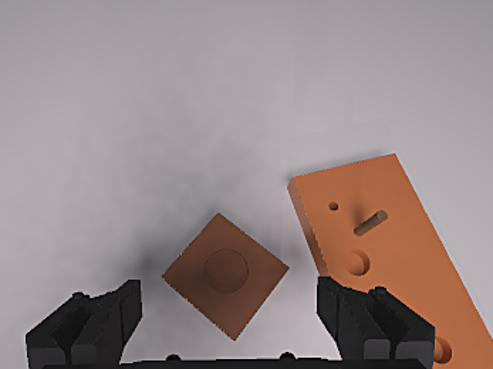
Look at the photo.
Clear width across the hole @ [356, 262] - 20 mm
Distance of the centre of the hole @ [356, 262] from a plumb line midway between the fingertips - 100 mm
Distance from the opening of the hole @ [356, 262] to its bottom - 10 mm
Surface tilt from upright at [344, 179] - 90°
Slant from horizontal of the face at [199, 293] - 0°
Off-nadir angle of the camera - 27°
